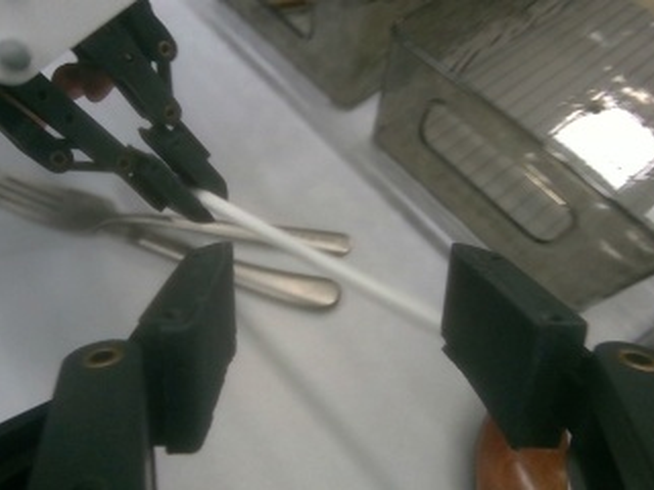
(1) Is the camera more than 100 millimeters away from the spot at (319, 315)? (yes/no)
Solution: yes
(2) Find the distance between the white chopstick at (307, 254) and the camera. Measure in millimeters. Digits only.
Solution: 232
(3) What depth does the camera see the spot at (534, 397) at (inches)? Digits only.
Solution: 2.9
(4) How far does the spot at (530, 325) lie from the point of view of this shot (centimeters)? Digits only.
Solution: 7.3
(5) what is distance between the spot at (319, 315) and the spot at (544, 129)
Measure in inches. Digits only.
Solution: 7.3
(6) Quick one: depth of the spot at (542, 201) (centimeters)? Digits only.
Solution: 19.5
